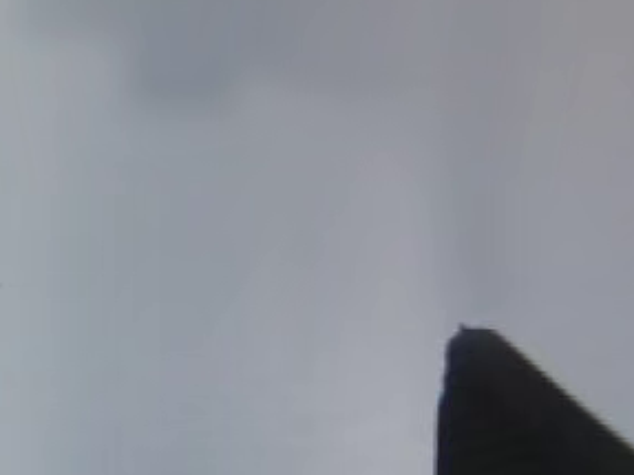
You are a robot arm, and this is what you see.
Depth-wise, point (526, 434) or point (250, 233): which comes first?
Point (526, 434)
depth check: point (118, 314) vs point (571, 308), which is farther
Point (571, 308)
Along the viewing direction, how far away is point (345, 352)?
0.282 m
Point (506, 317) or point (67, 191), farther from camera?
Point (506, 317)
